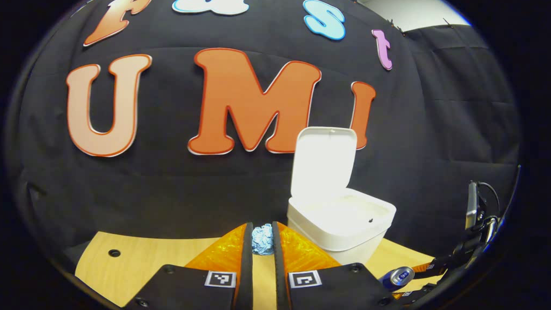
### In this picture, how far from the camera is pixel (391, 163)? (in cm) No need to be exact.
It's roughly 76 centimetres from the lens.

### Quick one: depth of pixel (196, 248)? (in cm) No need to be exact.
It's roughly 48 centimetres from the lens.

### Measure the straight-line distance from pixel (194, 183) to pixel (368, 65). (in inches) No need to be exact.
About 31 inches.

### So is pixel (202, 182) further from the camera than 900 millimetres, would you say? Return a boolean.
false

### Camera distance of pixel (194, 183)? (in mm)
About 422 millimetres.

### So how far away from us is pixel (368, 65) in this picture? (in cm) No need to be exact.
Looks like 55 centimetres.

